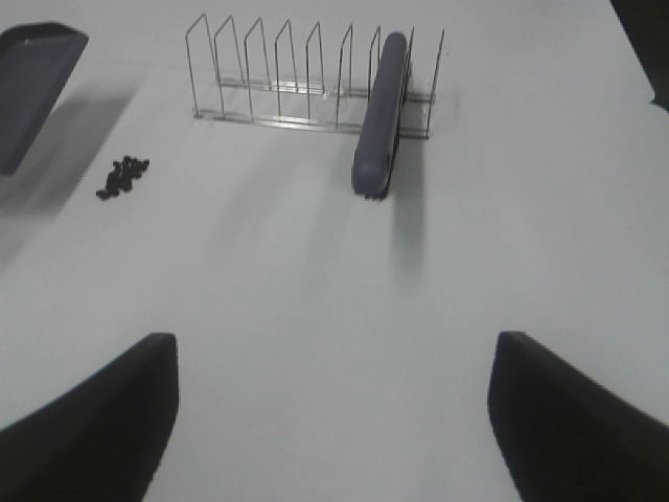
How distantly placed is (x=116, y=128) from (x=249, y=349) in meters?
0.373

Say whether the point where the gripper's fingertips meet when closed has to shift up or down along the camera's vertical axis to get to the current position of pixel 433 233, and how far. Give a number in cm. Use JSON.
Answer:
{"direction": "up", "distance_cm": 3.1}

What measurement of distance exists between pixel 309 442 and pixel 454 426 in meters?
0.106

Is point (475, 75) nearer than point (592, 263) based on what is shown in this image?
No

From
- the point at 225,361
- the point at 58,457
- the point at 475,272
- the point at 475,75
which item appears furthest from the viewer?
the point at 475,75

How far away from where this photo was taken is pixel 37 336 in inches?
17.39

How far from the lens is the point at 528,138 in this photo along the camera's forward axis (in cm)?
62.6

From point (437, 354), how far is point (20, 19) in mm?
869

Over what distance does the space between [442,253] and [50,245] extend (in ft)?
1.246

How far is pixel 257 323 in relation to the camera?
1.469ft

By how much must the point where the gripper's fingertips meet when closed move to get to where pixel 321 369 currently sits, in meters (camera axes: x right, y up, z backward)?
(-0.011, -0.078, -0.296)

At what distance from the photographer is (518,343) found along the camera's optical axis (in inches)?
4.30

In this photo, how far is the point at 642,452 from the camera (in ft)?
0.239

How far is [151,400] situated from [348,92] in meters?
0.641

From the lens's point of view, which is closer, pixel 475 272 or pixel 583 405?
pixel 583 405

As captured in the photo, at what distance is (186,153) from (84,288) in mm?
206

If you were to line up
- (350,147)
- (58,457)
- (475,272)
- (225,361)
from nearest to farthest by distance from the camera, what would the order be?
(58,457)
(225,361)
(475,272)
(350,147)

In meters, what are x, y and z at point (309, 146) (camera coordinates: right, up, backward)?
(-0.030, 0.102, -0.621)

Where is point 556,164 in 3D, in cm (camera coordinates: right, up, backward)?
(24.9, 7.7, -59.1)

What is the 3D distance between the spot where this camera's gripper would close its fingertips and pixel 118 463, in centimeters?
4.9

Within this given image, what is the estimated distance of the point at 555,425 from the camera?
3.63 inches

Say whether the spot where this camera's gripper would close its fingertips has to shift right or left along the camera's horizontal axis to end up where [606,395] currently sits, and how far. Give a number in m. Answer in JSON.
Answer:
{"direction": "right", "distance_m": 0.045}

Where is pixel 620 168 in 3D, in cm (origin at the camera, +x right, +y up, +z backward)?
(31.5, 7.1, -58.3)

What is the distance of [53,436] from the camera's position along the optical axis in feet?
0.247

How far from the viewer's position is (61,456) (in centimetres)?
7.0

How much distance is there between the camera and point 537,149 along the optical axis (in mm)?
611

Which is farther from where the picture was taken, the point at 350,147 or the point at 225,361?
the point at 350,147
